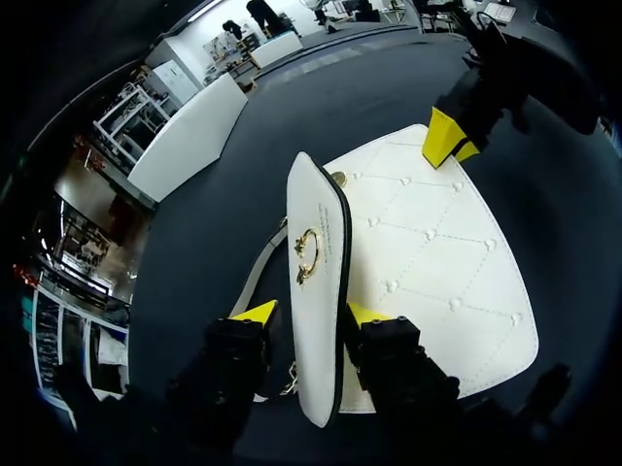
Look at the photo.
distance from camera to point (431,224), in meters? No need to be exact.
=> About 0.12 meters
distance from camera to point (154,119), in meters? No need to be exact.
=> About 2.61 meters
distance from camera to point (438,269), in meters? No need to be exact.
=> About 0.10 meters
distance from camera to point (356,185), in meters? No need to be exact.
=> About 0.16 meters
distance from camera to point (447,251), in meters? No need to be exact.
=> About 0.10 meters
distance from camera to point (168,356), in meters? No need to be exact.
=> About 0.22 meters
